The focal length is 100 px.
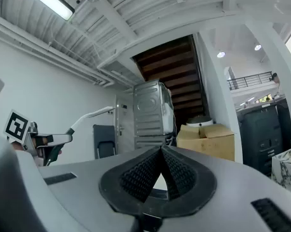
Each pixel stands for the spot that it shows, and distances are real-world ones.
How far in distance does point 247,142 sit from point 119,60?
2.528 metres

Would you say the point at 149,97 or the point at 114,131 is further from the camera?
the point at 114,131

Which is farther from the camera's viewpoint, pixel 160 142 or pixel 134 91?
pixel 134 91

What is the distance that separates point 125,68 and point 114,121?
1.561 m

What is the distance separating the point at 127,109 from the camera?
3.482 m

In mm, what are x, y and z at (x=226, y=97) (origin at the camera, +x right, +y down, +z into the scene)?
(902, -180, 825)

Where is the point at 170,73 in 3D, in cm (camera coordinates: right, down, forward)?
(53.5, -92.5, 191.4)

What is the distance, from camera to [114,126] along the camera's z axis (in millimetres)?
2896

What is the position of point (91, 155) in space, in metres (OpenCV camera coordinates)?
(-1.266, 0.938, 2.149)

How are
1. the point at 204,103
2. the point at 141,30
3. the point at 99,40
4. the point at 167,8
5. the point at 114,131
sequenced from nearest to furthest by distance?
1. the point at 167,8
2. the point at 141,30
3. the point at 99,40
4. the point at 204,103
5. the point at 114,131

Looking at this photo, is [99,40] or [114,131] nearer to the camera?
[99,40]

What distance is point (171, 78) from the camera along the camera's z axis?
2.065m

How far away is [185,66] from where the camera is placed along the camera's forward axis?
1737 mm

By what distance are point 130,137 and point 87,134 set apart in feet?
4.895

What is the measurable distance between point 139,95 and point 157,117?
1.574 feet

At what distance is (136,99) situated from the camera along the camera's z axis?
1533 mm

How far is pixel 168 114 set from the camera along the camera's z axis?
138.6 cm

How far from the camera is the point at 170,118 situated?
56.05 inches

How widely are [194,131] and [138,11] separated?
1989 mm

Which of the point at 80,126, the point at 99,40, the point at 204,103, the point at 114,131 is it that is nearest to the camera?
the point at 99,40

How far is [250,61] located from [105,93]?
5.463m

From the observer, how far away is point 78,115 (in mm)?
2057

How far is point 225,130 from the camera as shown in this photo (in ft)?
2.493
